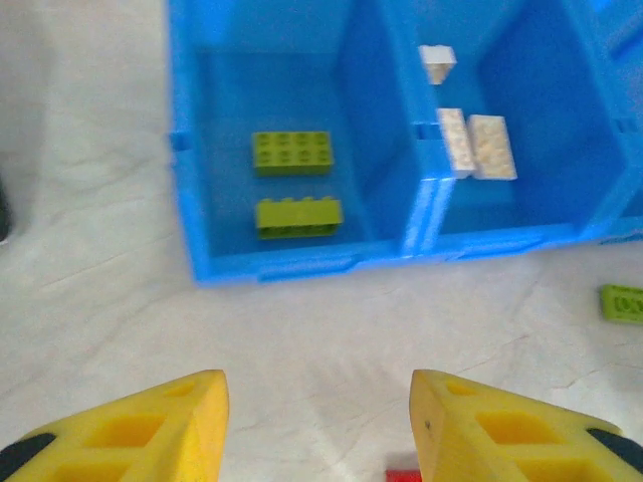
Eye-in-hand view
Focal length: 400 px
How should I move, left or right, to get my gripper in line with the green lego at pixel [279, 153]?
left
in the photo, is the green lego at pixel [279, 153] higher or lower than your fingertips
higher
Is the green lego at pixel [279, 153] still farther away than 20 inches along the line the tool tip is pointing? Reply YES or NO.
NO
